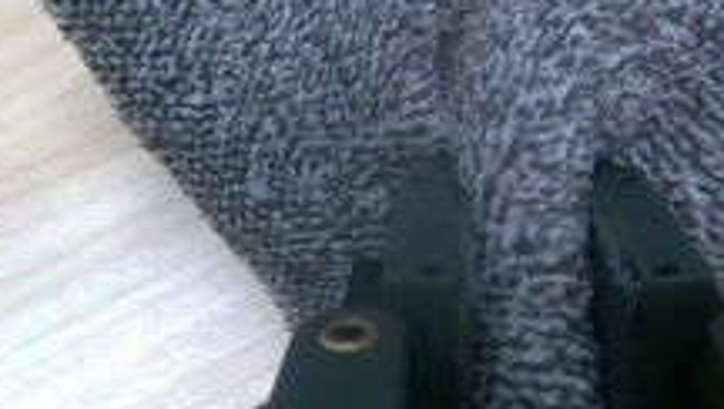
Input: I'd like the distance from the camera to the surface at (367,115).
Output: ~9.4 centimeters.
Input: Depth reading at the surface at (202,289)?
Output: ~13.4 centimeters.
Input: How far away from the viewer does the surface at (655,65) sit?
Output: ~8.6 centimeters.
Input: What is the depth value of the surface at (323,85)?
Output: ~9.5 centimeters.
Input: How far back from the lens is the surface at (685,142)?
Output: ~8.7 centimeters.
